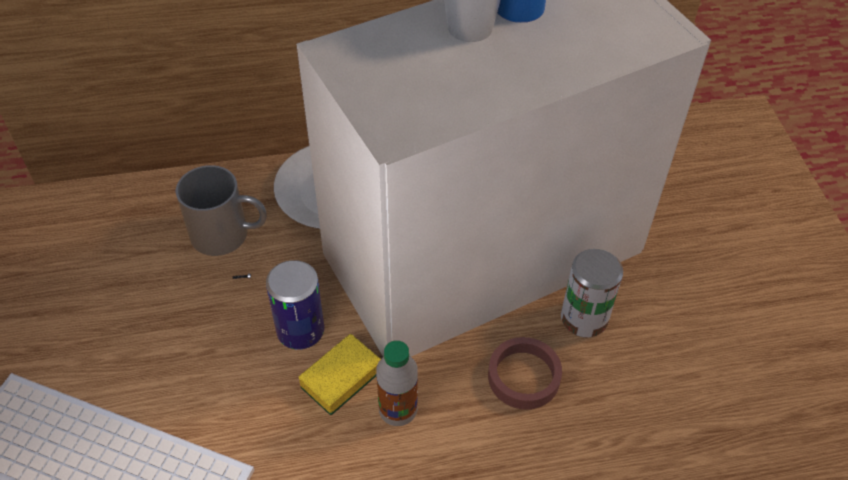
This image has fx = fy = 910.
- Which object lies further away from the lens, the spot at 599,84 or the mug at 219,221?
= mug at 219,221
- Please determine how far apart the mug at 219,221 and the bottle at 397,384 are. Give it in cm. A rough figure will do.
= 38
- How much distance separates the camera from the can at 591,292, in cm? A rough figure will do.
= 117
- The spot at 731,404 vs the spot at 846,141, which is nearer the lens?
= spot at 731,404
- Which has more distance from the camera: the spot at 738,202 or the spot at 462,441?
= spot at 738,202
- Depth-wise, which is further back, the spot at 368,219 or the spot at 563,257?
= spot at 563,257
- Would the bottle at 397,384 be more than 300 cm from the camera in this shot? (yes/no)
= no
